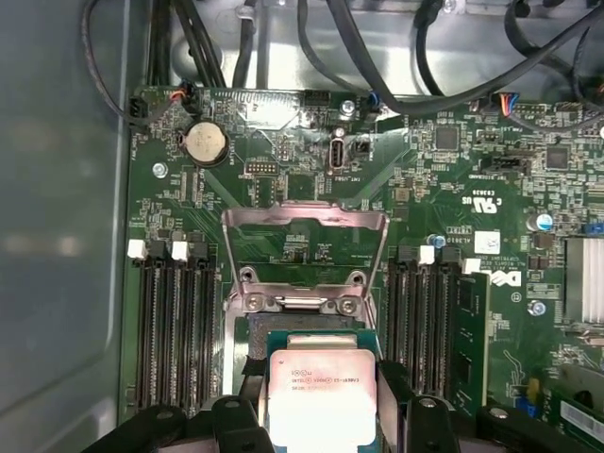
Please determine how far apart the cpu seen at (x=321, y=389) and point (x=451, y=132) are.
About 14.1 cm.

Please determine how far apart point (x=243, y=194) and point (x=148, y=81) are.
About 8.6 cm.

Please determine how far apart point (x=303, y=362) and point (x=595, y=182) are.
About 17.7 cm.

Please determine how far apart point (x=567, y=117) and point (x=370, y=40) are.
About 11.3 cm.

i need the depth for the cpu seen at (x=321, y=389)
15.1 cm, roughly.

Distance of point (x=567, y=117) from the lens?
Roughly 19.4 cm from the viewpoint.

